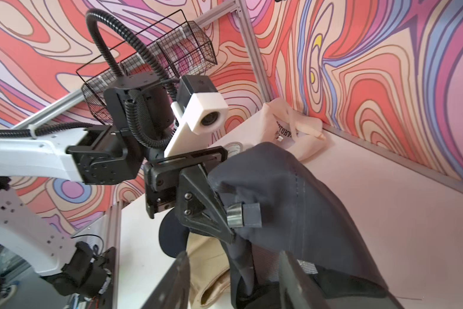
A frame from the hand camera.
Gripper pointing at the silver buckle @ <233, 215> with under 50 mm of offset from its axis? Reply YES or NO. YES.
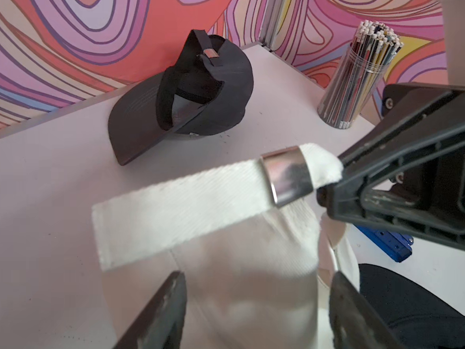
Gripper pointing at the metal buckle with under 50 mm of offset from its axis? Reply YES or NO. YES.
